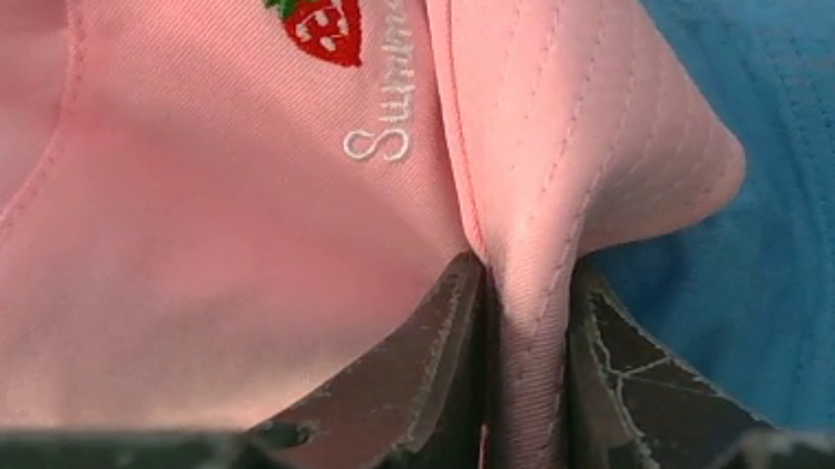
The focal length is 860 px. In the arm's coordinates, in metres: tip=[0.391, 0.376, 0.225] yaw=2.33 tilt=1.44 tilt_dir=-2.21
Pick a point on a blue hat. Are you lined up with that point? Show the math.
Blue hat: at (831, 301)
Going straight down, the gripper lands at: (690, 325)
Offset right in the image ≈ 0.007 m
Offset up in the image ≈ 0.013 m
Image right, in the arm's axes = (cos(yaw), sin(yaw)) = (cos(2.33), sin(2.33)) = (-0.688, 0.725)
Image up, in the arm's axes = (-sin(yaw), cos(yaw)) = (-0.725, -0.688)
Move = offset right × image right + offset up × image up = 0.007 × (-0.688, 0.725) + 0.013 × (-0.725, -0.688) = (-0.014, -0.004) m
Goal = tip + move = (0.391, 0.376) + (-0.014, -0.004) = (0.377, 0.372) m
Length of the move = √((-0.014)² + (-0.004)²) = 0.015 m
Lined up (within 0.02 m)? 0.015 < 0.02, so yes
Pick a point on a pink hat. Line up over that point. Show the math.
Pink hat: at (218, 40)
Going straight down, the gripper lands at: (690, 325)
Offset right in the image ≈ -0.012 m
Offset up in the image ≈ 0.034 m
Image right, in the arm's axes = (cos(yaw), sin(yaw)) = (cos(2.33), sin(2.33)) = (-0.688, 0.725)
Image up, in the arm's axes = (-sin(yaw), cos(yaw)) = (-0.725, -0.688)
Move = offset right × image right + offset up × image up = -0.012 × (-0.688, 0.725) + 0.034 × (-0.725, -0.688) = (-0.016, -0.032) m
Goal = tip + move = (0.391, 0.376) + (-0.016, -0.032) = (0.375, 0.344) m
Length of the move = √((-0.016)² + (-0.032)²) = 0.036 m
Lined up to begin with (within 0.02 m)? 0.036 ≥ 0.02, so no
